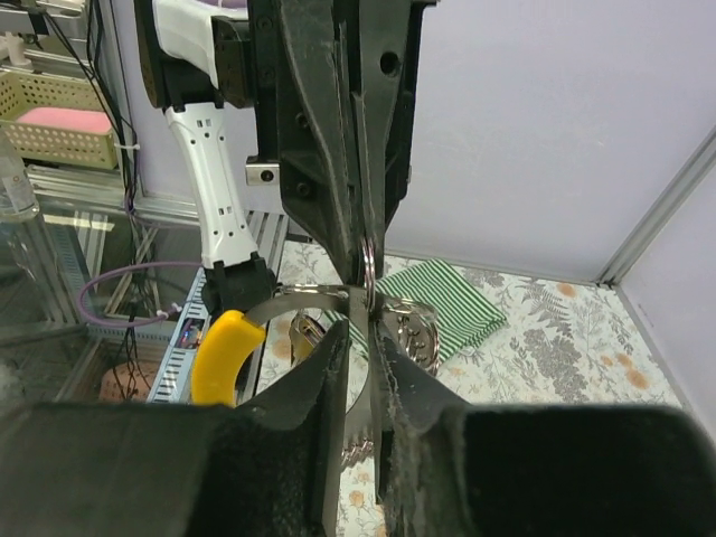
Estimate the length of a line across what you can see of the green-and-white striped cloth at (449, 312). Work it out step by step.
Real size ≈ 19.2 cm
Opposite edges: (410, 267), (478, 344)
Size in the image = sqrt((478 - 410)^2 + (344 - 267)^2) = 103 px
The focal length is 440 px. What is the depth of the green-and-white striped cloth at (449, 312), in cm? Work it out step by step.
Depth = focal length * real size / size in the image = 440 * 19.2 / 103 = 82.0 cm
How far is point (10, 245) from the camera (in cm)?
70.5
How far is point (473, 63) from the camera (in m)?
0.684
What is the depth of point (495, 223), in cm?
89.4
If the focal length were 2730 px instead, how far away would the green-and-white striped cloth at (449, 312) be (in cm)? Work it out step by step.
Depth = focal length * real size / size in the image = 2730 * 19.2 / 103 = 508.9 cm
